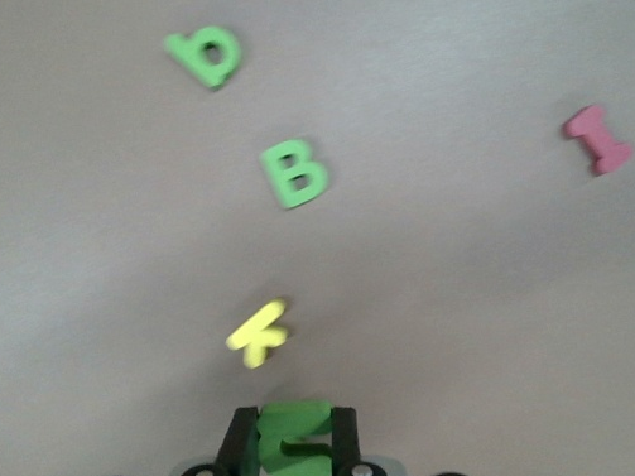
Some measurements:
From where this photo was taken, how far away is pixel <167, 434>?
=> Approximately 27.5 centimetres.
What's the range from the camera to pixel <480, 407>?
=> 26.0 centimetres from the camera.
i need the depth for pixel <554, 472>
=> 26.3 centimetres, roughly.
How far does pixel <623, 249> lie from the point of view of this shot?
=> Estimated at 24.3 centimetres.
